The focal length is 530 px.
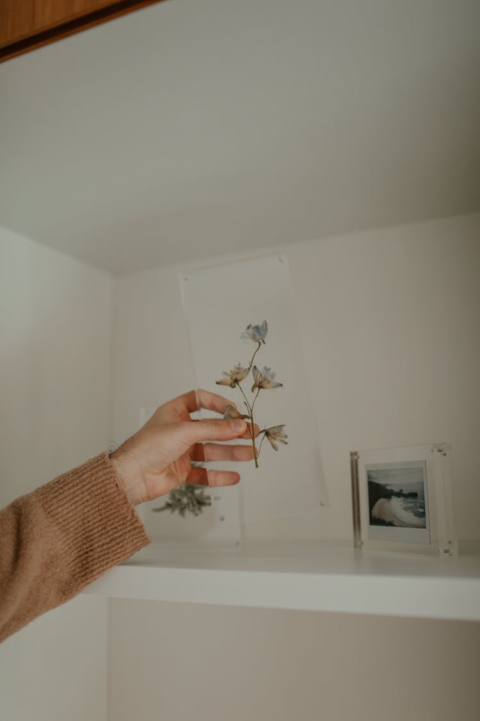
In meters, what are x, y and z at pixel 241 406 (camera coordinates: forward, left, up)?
(0.75, 0.00, -0.06)

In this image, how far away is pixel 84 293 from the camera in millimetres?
1122

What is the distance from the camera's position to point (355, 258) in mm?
1021

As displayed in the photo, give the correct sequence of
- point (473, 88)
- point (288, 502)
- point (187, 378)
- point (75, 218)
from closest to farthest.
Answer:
1. point (473, 88)
2. point (288, 502)
3. point (75, 218)
4. point (187, 378)

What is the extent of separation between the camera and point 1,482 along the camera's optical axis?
880mm

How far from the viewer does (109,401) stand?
118 centimetres

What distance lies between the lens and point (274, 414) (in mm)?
744

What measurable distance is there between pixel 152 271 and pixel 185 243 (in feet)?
0.55

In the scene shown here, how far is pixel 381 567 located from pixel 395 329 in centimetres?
49

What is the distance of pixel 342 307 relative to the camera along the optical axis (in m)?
1.02

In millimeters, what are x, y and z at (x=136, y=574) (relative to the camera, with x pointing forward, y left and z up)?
(655, 127, -262)

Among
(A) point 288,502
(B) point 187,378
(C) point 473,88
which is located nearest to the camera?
(C) point 473,88

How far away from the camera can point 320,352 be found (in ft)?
3.35

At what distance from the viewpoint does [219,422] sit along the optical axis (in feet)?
2.42

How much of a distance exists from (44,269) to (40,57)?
497 mm

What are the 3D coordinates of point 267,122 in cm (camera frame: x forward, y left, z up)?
(67, -4, 30)

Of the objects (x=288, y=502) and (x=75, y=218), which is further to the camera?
(x=75, y=218)

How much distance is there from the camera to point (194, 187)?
833 millimetres

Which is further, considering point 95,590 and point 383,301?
point 383,301

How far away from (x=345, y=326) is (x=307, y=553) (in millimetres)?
429

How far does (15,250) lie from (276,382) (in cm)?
55

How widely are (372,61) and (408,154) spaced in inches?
8.0

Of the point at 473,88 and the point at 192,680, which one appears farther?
the point at 192,680
